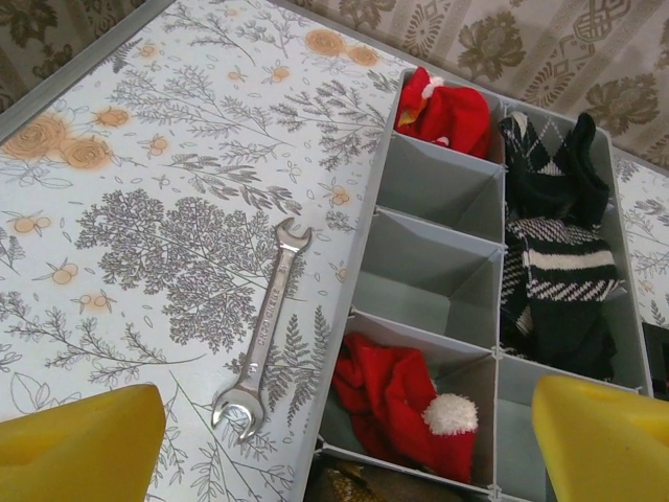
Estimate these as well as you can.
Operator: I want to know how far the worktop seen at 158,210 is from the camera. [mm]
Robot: About 289 millimeters.
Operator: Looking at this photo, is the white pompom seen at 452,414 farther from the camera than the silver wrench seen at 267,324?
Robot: No.
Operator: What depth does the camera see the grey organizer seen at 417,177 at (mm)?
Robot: About 281 millimeters.
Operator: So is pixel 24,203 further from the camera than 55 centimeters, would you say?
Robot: No.
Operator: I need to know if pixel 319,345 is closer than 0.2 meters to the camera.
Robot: No.
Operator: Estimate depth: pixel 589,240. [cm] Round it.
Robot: About 25 centimeters.
